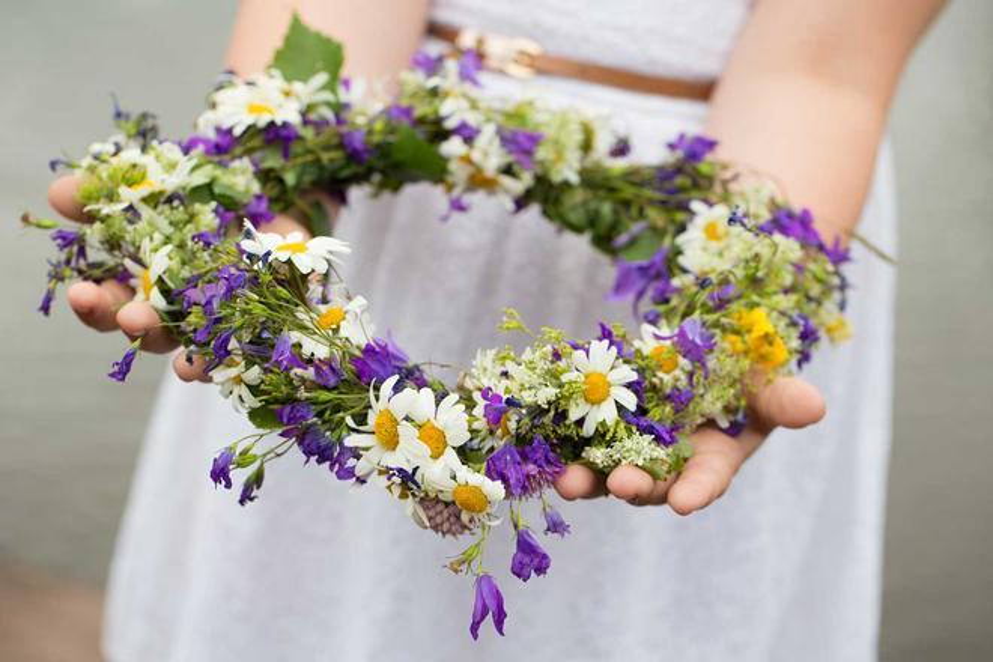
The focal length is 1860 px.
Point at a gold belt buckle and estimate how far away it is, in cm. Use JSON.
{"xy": [501, 51], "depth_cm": 85.6}
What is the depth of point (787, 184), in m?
0.81
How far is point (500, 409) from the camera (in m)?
0.63
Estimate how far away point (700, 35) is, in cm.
86.2
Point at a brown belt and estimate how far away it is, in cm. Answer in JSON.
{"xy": [545, 63], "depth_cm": 86.5}
